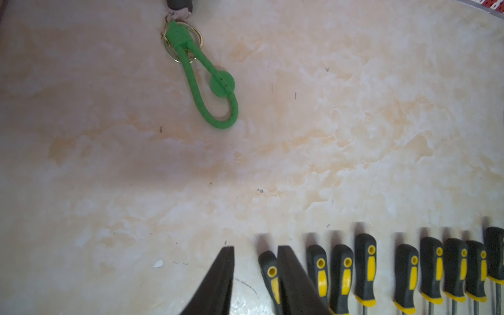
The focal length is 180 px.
<question>Q: in the gripper frame, how should the end effector translate to align with the handle near (342,256)? Report lengths in inches. Number only. Use signs: + is right and up.</question>
<answer>(3.2, -2.5)</answer>
<question>how much left or right till im lined up with the green keychain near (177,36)
Report lengths in inches. Number only. Positive means right.</question>
<answer>-2.5</answer>
<question>by how far is the green keychain above or below the gripper axis in the wrist cam image
Report lengths in inches. Number only. Positive means up.</question>
<answer>4.1</answer>
